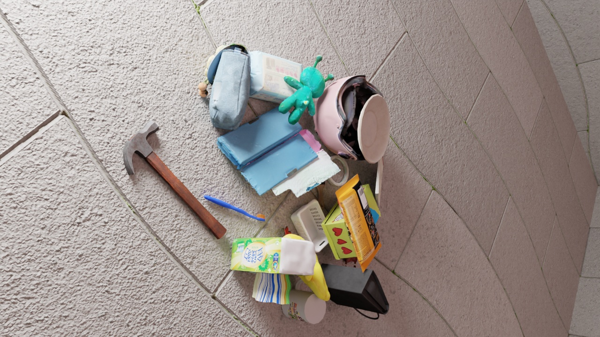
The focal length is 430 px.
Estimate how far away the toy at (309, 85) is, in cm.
111.1
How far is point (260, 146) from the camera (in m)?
1.059
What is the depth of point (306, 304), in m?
1.072
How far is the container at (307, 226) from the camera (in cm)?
117.3
